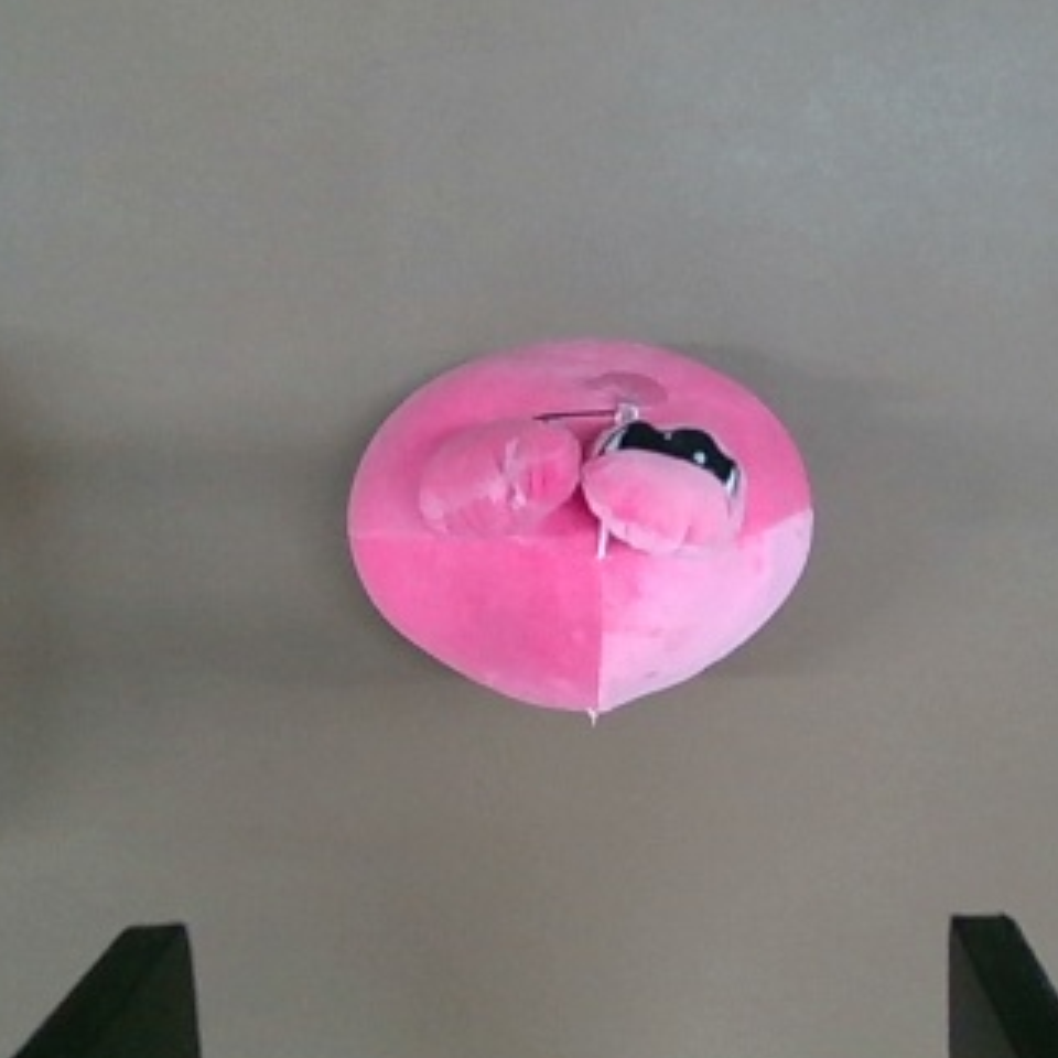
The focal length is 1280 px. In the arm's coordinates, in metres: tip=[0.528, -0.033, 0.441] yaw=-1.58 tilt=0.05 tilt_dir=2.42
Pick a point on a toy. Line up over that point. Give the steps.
Toy: at (580, 514)
Spot straight below the gripper: (646, 533)
Gap right in the image: about -0.023 m
Gap up in the image: about 0.004 m
Image right, in the arm's axes = (cos(yaw), sin(yaw)) = (cos(-1.58), sin(-1.58)) = (-0.009, -1.000)
Image up, in the arm's axes = (-sin(yaw), cos(yaw)) = (1.000, -0.009)
Move = gap right * image right + gap up * image up = -0.023 * (-0.009, -1.000) + 0.004 * (1.000, -0.009) = (0.004, 0.023) m
Target = tip + move = (0.528, -0.033) + (0.004, 0.023) = (0.532, -0.010) m
Distance to move = sqrt(0.004^2 + 0.023^2) = 0.023 m
Already lined up (within 0.02 m)? 0.023 >= 0.02, so no
